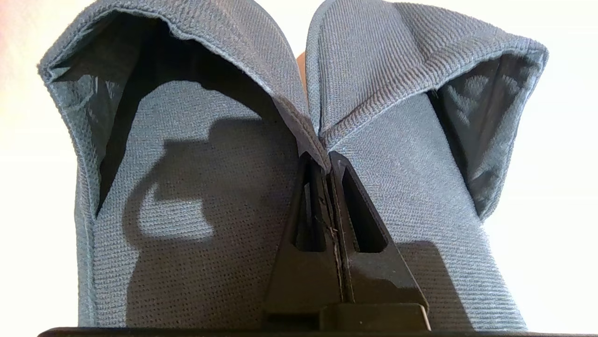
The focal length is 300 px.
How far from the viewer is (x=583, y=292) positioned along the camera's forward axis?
0.284m

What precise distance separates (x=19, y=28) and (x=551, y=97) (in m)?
0.546

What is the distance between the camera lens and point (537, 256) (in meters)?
0.288

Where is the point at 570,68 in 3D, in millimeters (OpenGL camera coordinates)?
(266, 99, -294)

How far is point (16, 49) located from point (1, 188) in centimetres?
15.3

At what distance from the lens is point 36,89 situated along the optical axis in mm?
295

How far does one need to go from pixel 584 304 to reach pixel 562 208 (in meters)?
0.091

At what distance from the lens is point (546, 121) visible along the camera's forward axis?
0.962 ft

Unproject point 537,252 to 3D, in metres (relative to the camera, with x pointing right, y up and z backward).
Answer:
(0.230, -0.081, -0.288)

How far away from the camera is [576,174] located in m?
0.290

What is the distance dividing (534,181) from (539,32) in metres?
0.148

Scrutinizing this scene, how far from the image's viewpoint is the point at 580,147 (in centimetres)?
29.1

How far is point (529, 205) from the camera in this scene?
29.0cm

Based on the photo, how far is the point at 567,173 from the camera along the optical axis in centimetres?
29.0

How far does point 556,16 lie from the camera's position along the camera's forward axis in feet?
0.975

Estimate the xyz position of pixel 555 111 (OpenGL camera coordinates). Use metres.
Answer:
(0.251, 0.056, -0.293)
